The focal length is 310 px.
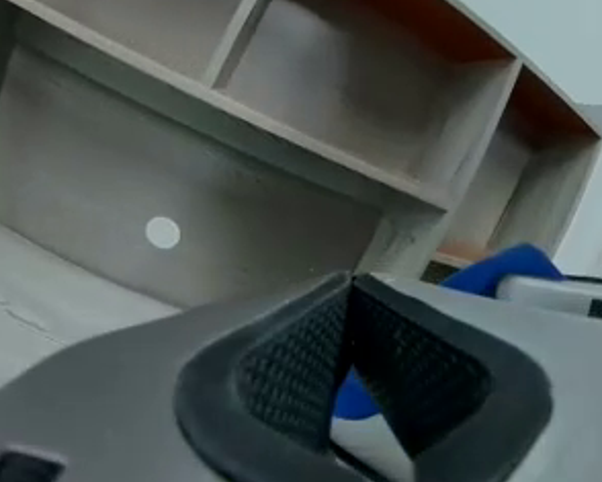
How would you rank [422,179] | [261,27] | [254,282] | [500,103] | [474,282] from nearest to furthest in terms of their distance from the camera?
[474,282] < [500,103] < [261,27] < [422,179] < [254,282]

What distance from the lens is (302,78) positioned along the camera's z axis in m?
0.39

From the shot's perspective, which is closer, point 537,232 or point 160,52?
point 160,52

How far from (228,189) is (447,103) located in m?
0.35

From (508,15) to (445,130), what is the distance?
11.27 inches

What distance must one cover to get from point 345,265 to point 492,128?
0.32 m

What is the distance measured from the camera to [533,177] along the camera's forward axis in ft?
1.61

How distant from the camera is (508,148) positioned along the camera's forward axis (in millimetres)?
489

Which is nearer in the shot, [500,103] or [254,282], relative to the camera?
[500,103]

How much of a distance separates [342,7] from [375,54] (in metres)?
0.09

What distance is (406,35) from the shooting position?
370 millimetres

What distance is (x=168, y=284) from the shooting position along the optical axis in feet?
1.64

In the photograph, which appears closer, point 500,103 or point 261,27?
point 500,103

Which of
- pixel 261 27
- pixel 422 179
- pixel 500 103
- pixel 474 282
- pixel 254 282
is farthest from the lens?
pixel 254 282

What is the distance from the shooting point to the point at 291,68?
1.238 feet

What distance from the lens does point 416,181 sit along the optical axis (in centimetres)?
43.3

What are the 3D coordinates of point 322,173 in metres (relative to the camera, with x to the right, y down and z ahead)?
(0.030, -0.095, 0.436)

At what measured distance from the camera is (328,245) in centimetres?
50.7

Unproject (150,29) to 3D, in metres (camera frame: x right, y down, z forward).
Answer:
(-0.213, -0.258, 0.331)

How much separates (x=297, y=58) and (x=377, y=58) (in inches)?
4.77

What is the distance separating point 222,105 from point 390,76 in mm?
273

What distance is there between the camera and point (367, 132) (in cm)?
43.3

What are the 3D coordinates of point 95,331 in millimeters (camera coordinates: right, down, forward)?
(-267, 132, 399)
